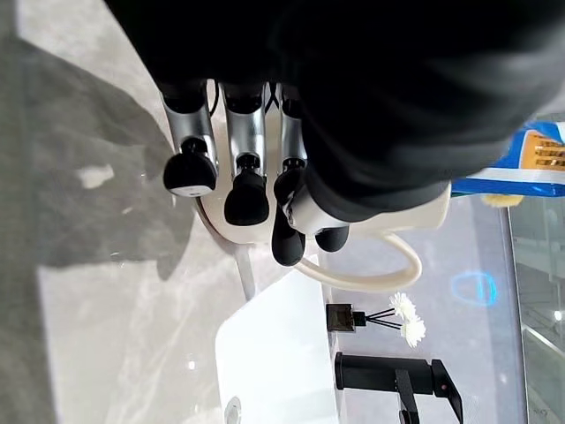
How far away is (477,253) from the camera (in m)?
0.50

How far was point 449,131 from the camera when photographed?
0.153 ft

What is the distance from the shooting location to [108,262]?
0.11 meters

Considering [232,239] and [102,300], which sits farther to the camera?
[232,239]

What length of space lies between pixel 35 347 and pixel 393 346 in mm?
578

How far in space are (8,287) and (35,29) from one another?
0.291 ft

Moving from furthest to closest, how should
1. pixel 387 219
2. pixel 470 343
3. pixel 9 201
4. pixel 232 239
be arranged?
pixel 470 343 → pixel 232 239 → pixel 387 219 → pixel 9 201

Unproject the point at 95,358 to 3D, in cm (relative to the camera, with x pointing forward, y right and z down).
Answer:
(10.3, -7.2, 4.8)

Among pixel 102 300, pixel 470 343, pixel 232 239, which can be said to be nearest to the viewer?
pixel 102 300

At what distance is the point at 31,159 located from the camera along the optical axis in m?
0.09

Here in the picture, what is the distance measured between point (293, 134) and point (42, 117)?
0.10 metres

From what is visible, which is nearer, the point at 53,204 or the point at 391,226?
the point at 53,204

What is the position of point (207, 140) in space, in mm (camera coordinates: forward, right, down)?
(124, -36, -41)

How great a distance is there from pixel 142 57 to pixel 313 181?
0.06 metres

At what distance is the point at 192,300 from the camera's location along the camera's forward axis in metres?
0.15

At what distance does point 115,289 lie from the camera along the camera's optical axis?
4.41 inches

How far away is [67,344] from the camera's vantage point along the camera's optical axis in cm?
9.5

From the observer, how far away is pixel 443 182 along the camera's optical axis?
0.199ft

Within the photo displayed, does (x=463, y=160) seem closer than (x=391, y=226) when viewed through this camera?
Yes

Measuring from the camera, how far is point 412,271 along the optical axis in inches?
6.84

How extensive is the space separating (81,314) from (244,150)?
3.93 inches

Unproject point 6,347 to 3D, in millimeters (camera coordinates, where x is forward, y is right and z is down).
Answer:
(81, -84, 35)

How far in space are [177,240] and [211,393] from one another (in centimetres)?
9.3
